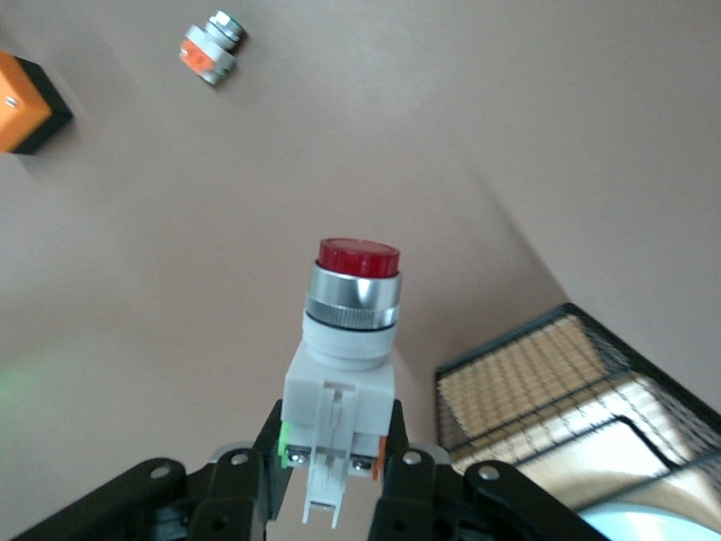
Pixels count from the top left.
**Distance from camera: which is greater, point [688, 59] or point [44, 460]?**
Point [44, 460]

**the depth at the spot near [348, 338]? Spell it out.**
Twelve centimetres

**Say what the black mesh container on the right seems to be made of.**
It seems to be made of black metal wire.

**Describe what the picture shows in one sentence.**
A black gripper holds a white push-button switch with a red cap above a pale surface, with a black wire basket to the right and a smaller switch part and an orange and black object at the upper left.

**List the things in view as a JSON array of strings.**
["black gripper", "white push-button switch with a red cap", "black wire basket", "small switch part with an orange section", "orange and black object", "pale surface"]

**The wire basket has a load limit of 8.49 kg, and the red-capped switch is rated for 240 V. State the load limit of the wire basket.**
The load limit of the wire basket is 8.49 kg.

